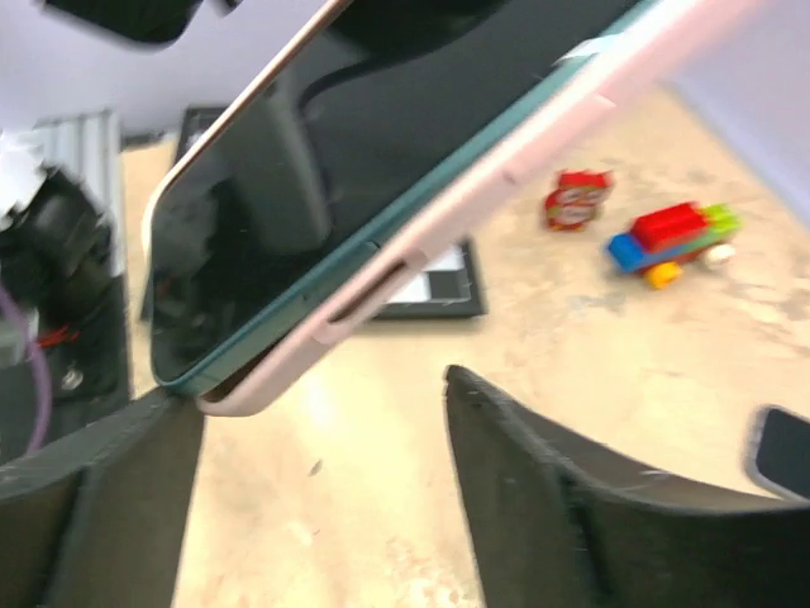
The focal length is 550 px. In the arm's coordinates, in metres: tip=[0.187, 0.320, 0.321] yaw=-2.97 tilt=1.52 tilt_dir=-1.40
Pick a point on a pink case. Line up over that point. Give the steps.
Pink case: pixel (492, 184)
Going straight down, the gripper lands at: (323, 408)
Gap right in the picture: about 0.029 m
Gap up in the picture: about -0.004 m
Picture right, in the arm's axes = (cos(yaw), sin(yaw)) = (cos(-2.97), sin(-2.97)) = (-0.985, -0.171)
Picture up, in the arm's axes = (-sin(yaw), cos(yaw)) = (0.171, -0.985)
Move = gap right * picture right + gap up * picture up = 0.029 * (-0.985, -0.171) + (-0.004) * (0.171, -0.985) = (-0.029, -0.001) m
Goal = tip + move = (0.187, 0.320) + (-0.029, -0.001) = (0.158, 0.319) m
Length of the move = sqrt((-0.029)^2 + (-0.001)^2) = 0.029 m
Lined up before the move (within 0.02 m)? 0.029 >= 0.02, so no
